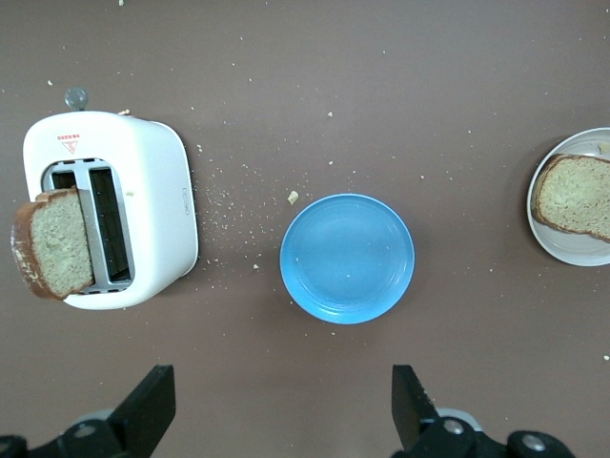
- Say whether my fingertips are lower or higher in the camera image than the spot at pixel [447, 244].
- lower
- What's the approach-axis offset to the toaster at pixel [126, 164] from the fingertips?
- 23.6 centimetres
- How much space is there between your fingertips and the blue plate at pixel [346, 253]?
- 40.3 centimetres
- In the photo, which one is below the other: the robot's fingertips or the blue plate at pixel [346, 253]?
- the robot's fingertips
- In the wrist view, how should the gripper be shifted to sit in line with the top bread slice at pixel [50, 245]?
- left by 24.1 centimetres, up by 3.3 centimetres
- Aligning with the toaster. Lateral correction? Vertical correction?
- left by 18.3 centimetres, up by 11.5 centimetres
